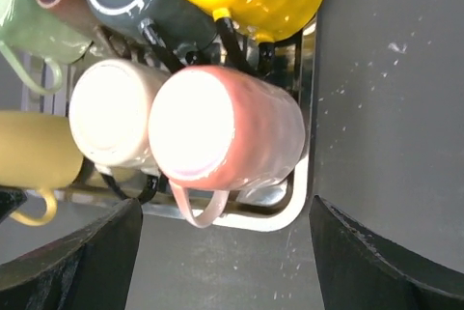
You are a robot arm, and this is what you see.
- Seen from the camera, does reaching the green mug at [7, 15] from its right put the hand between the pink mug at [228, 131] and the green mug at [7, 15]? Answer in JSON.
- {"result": "yes"}
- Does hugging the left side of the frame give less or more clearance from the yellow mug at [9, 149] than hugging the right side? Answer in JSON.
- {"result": "less"}
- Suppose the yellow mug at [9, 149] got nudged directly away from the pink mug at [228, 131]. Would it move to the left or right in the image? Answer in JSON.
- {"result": "left"}
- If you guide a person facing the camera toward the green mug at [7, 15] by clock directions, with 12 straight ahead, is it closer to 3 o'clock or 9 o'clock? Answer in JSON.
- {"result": "3 o'clock"}
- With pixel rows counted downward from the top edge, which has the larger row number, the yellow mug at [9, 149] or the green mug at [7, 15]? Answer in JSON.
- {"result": "the yellow mug"}
